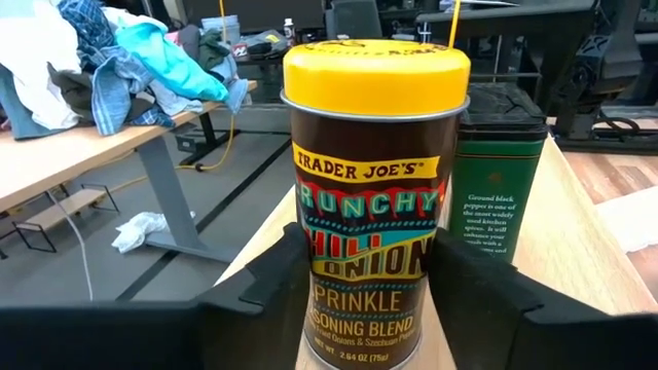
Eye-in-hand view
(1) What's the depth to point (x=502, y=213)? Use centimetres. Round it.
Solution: 13
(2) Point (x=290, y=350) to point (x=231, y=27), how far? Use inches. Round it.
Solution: 109
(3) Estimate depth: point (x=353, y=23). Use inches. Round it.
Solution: 108
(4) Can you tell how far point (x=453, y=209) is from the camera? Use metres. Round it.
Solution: 0.13
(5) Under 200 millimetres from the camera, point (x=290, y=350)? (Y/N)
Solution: Y.
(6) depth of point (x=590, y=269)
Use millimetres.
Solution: 166
